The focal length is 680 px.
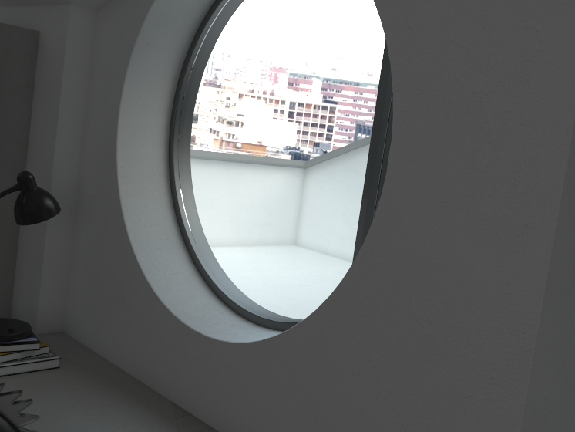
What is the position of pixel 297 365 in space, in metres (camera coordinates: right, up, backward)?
(0.03, -0.46, -2.14)

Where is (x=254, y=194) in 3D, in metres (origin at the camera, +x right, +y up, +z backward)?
(-1.04, 0.68, -21.92)

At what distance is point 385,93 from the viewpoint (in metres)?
19.2

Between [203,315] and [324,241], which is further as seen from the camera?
[324,241]

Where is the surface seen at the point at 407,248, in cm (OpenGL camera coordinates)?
(32, -9, -184)

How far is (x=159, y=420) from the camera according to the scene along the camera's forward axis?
244cm

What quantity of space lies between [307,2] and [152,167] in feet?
96.4

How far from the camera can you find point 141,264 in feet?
9.18

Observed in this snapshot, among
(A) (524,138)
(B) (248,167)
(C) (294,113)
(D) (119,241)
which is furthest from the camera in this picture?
(C) (294,113)

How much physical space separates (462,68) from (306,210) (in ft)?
68.0

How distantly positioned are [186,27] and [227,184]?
18.7 m

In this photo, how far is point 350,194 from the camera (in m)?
22.2

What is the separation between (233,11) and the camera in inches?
740

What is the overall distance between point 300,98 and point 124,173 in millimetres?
29071

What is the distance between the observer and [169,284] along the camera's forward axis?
279cm

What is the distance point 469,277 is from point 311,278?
19.6 metres

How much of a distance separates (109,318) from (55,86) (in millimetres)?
1050

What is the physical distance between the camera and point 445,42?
176cm

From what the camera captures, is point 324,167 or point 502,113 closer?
point 502,113

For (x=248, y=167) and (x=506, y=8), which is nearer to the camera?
(x=506, y=8)

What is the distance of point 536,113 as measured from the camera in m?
1.58

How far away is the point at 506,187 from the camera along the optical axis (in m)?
1.63

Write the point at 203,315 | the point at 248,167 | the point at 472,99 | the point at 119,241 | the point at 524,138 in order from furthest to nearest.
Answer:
1. the point at 248,167
2. the point at 119,241
3. the point at 203,315
4. the point at 472,99
5. the point at 524,138
